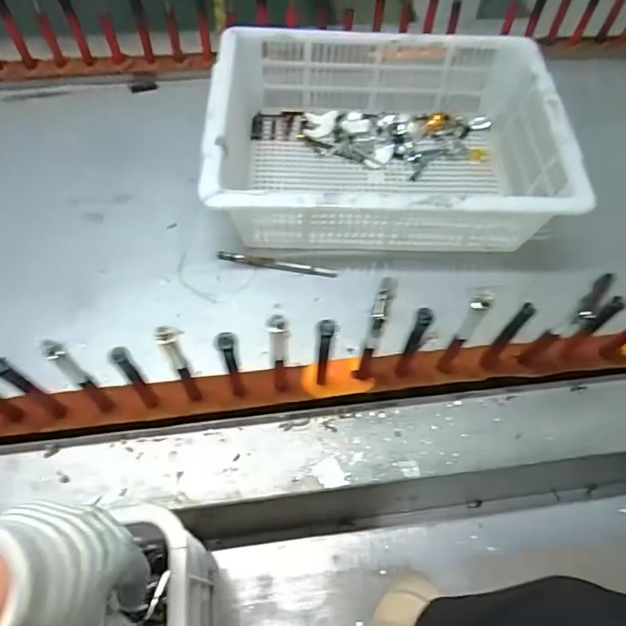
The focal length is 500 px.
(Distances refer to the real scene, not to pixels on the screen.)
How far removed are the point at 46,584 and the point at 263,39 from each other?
2.586ft

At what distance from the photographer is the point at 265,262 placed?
0.709 m

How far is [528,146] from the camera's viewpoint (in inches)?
30.48

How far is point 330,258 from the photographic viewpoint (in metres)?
0.735

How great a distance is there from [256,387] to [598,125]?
0.704m

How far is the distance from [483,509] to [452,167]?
0.539 metres

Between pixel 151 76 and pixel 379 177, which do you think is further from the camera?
pixel 151 76

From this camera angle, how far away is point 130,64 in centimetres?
92.2

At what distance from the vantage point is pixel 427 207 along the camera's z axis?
60.5 cm

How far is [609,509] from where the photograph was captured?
29.97 inches

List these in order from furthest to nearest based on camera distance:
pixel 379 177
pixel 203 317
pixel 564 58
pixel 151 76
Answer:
1. pixel 564 58
2. pixel 151 76
3. pixel 379 177
4. pixel 203 317

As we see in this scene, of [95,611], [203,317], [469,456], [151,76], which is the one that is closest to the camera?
[95,611]

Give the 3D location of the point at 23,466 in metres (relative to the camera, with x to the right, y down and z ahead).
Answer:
(-0.332, 0.176, 0.574)

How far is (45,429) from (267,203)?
0.369 metres

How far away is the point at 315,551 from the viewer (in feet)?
2.298

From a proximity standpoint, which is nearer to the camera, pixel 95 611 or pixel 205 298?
pixel 95 611

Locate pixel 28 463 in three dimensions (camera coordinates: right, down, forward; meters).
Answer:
(-0.327, 0.173, 0.575)

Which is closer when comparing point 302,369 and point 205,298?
point 302,369

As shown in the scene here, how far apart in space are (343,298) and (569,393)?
0.320m

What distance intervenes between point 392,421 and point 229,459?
0.667 feet

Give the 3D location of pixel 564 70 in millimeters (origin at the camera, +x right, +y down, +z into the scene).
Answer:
(509, -491, 1011)

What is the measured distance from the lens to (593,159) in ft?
2.603

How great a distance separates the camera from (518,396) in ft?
2.084
